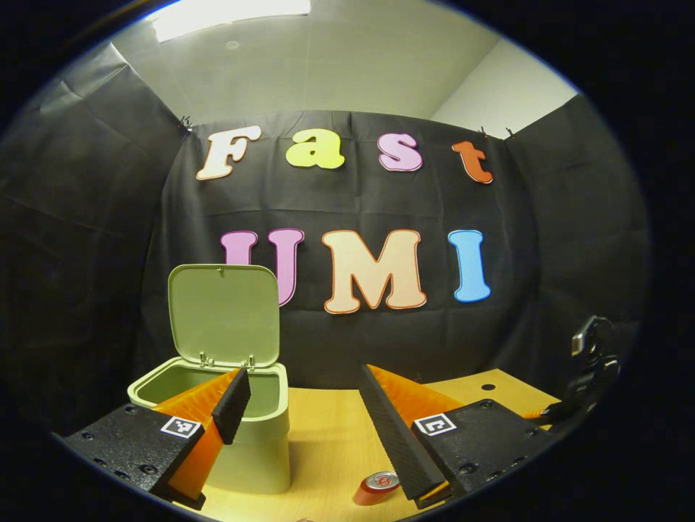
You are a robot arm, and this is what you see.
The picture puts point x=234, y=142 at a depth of 78 centimeters.
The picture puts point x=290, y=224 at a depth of 75 centimeters.
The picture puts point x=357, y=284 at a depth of 74 centimeters.
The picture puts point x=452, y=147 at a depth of 83 centimeters.
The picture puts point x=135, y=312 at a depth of 56 centimeters.
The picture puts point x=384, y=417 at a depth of 9 centimeters.
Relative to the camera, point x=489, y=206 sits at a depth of 80 centimeters.
